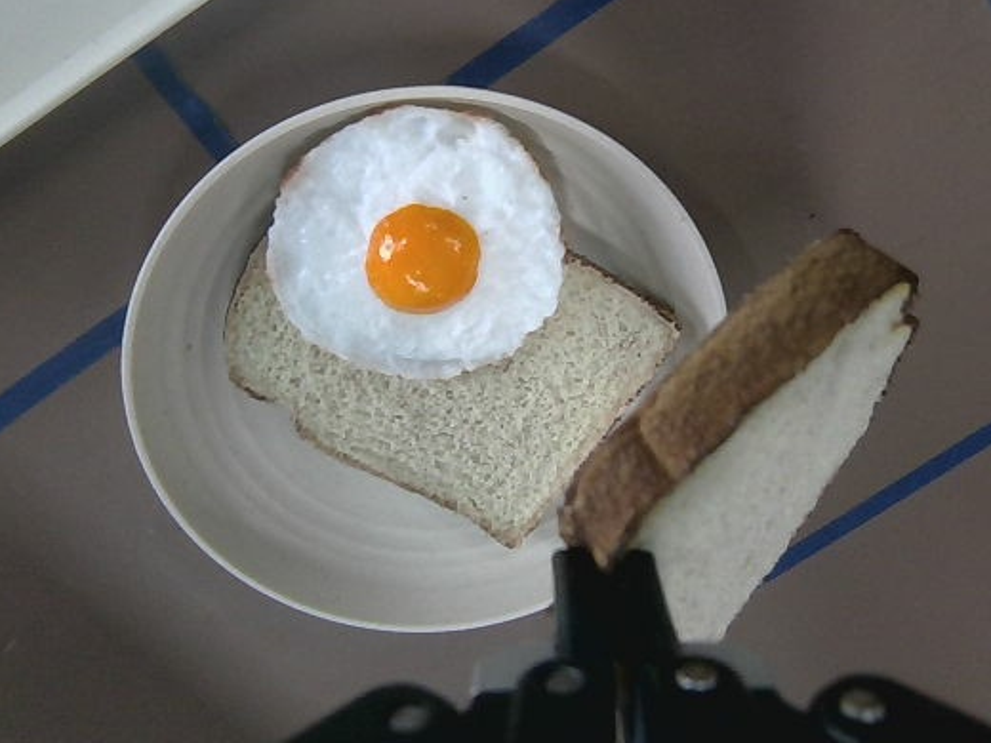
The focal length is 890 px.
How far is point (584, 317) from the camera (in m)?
0.298
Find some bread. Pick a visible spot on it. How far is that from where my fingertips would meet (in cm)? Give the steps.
Where the fingertips would meet: at (602, 604), depth ≈ 16.0 cm
Bread: at (709, 477), depth ≈ 15.3 cm
Ahead = object depth - fingertip depth = 15.3 - 16.0 = -0.7 cm
Right of the fingertips ≈ 1.8 cm
Down from the fingertips ≈ -2.5 cm
Distance = √(ahead² + right² + down²) = √((-0.7)² + 1.8² + (-2.5)²) = 3.2 cm
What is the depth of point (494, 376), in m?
0.301
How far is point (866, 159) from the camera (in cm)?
31.4
